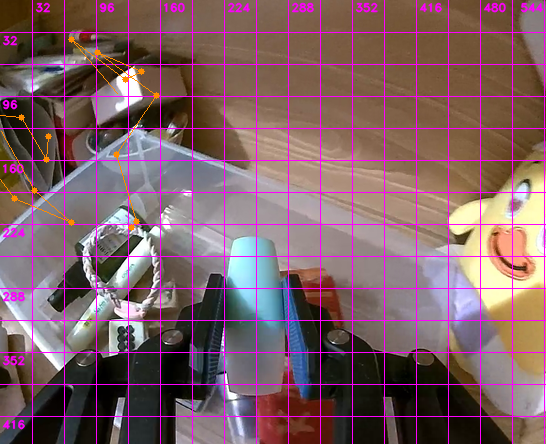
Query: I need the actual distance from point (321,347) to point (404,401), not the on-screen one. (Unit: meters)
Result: roughly 0.031 meters
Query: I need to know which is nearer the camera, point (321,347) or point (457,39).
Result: point (321,347)
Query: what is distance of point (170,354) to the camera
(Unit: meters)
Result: roughly 0.070 meters
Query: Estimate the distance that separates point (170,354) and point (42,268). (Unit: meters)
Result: roughly 0.162 meters
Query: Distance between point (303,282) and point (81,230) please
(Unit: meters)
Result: roughly 0.171 meters
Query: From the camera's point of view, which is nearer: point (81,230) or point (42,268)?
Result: point (42,268)
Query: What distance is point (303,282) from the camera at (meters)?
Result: roughly 0.179 meters
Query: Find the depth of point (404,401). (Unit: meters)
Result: roughly 0.062 meters
